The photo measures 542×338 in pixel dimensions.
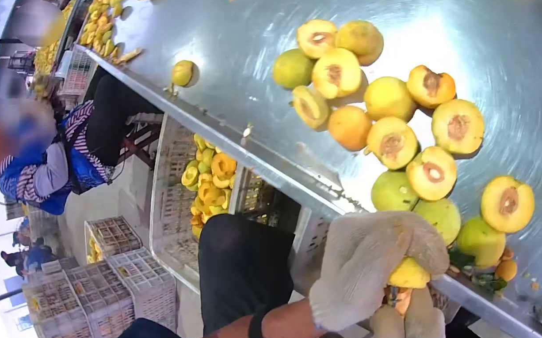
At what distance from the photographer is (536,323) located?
6.90 inches

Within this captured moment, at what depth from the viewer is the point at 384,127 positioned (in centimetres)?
29.3

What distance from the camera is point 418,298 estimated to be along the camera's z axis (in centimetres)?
19.5

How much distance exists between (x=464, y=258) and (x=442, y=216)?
57mm

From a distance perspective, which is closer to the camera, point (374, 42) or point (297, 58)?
point (374, 42)

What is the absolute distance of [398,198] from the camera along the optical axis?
0.28 metres

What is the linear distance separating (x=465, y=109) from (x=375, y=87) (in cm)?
10.9

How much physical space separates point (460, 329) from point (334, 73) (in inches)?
23.47

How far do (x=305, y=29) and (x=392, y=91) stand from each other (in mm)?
149

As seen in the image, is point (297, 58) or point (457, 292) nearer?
point (457, 292)

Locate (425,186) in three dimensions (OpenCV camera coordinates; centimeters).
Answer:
(16.5, 1.6, 25.9)

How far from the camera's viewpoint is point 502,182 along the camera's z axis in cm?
21.1

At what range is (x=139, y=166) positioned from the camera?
1.44 meters

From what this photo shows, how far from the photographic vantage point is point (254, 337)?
254 millimetres

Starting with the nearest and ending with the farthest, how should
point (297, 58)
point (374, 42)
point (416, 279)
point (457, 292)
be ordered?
point (416, 279) < point (457, 292) < point (374, 42) < point (297, 58)

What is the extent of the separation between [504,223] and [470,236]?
0.148 ft

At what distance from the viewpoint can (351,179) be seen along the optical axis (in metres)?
0.35

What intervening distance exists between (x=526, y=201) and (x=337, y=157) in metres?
0.25

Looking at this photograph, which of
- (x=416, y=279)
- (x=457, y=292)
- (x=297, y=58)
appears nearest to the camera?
(x=416, y=279)

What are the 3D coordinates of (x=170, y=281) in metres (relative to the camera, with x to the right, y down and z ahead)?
(-0.550, 0.550, 1.270)

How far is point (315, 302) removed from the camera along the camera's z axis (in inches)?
8.62

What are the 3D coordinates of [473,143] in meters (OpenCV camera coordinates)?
(0.219, -0.038, 0.240)
